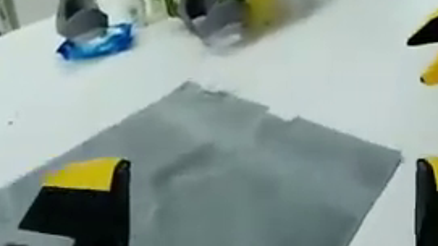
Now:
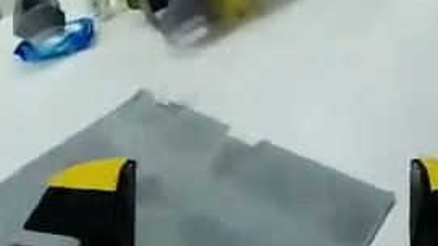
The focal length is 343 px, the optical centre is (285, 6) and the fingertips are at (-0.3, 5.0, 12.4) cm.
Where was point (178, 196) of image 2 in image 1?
[228, 160]
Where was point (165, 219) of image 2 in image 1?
[217, 177]
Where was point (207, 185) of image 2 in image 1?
[251, 151]
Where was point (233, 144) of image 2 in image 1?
[272, 120]
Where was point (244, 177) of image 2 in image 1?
[281, 144]
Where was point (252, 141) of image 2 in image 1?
[288, 118]
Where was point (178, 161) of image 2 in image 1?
[225, 134]
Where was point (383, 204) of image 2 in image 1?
[393, 161]
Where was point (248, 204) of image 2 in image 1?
[284, 163]
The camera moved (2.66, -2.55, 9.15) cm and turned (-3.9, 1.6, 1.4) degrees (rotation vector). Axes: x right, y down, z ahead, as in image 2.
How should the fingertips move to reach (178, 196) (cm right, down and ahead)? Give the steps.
Match in image 1: (228, 160)
Lens distortion: too large to triangulate
Depth ≈ 26.3 cm
Right of the camera ≈ -9.5 cm
Down from the camera ≈ 17.0 cm
Offset = (right, down, depth) − fingertips = (-9.5, 17.0, 26.3) − (-0.3, 5.0, 12.4) = (-9.2, 12.0, 13.9) cm
Is that point where the fingertips would close? no
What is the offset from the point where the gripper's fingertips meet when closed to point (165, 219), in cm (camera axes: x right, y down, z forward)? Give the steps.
Match in image 1: (217, 177)
Lens distortion: too large to triangulate
Depth ≈ 23.8 cm
Right of the camera ≈ -10.1 cm
Down from the camera ≈ 18.0 cm
Offset = (right, down, depth) − fingertips = (-10.1, 18.0, 23.8) − (-0.3, 5.0, 12.4) = (-9.8, 13.0, 11.4) cm
Is that point where the fingertips would close? no
